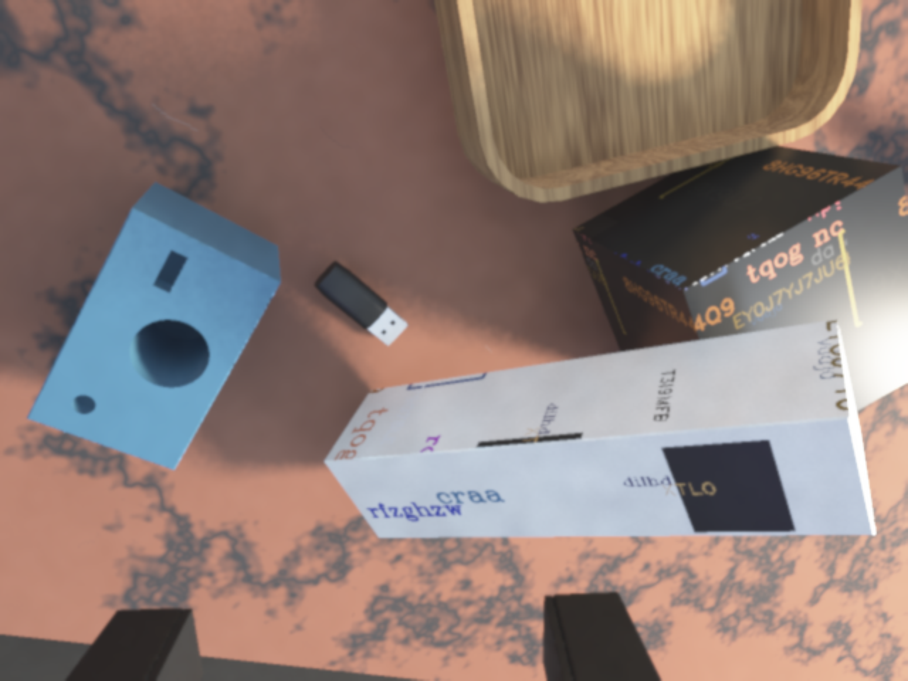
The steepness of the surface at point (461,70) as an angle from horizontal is 89 degrees.
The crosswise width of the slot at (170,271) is 5 millimeters.
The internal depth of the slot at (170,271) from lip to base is 8 millimeters.
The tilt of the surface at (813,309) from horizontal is 0 degrees.
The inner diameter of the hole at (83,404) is 7 millimeters.
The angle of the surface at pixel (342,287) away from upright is 88 degrees.
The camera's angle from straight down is 27 degrees.
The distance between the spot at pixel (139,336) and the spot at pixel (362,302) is 79 millimeters.
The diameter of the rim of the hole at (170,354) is 23 millimeters.
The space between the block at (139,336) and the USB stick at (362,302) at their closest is 18 millimeters.
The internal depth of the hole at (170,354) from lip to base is 41 millimeters.
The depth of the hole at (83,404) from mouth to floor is 5 millimeters.
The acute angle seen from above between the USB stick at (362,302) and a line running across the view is 46 degrees.
